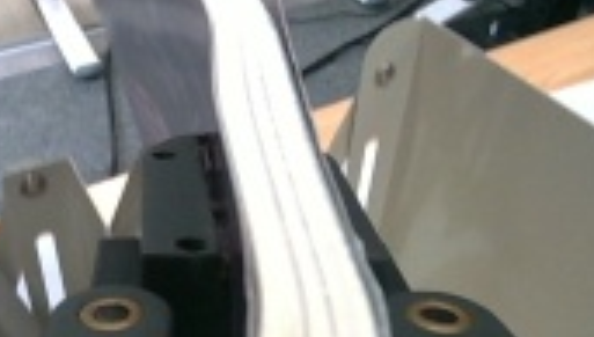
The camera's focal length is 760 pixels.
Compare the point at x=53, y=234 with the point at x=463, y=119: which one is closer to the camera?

point at x=53, y=234

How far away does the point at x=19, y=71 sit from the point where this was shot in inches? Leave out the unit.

67.2

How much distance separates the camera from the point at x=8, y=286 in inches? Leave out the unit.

9.9

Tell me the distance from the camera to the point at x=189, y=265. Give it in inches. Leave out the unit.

3.3

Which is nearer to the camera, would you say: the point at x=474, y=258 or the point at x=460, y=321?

point at x=460, y=321

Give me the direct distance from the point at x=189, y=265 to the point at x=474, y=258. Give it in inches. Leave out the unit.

9.8

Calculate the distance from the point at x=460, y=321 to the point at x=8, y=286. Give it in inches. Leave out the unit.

8.3

